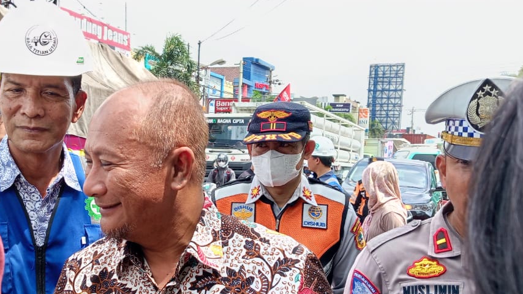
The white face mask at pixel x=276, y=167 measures 0.16 m across.
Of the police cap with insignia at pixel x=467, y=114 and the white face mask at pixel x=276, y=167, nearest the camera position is the police cap with insignia.
